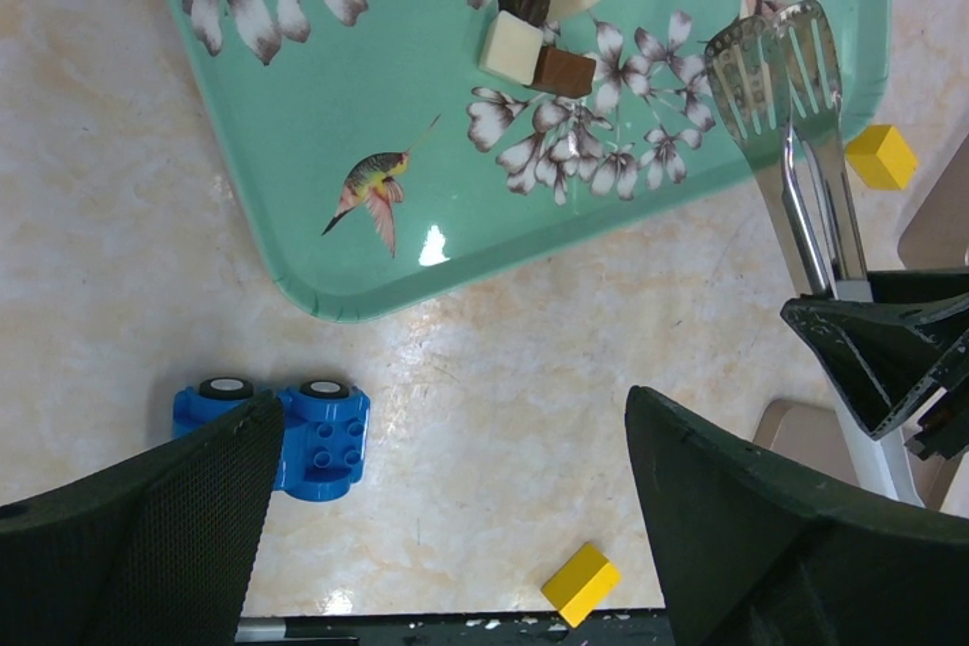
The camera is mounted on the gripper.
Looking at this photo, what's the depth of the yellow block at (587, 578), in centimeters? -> 41.3cm
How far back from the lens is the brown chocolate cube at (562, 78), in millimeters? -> 308mm
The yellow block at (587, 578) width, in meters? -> 0.034m
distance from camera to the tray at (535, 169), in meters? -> 0.332m
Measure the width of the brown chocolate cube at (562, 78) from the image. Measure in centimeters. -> 2.2cm
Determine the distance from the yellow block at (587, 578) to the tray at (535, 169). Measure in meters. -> 0.283m
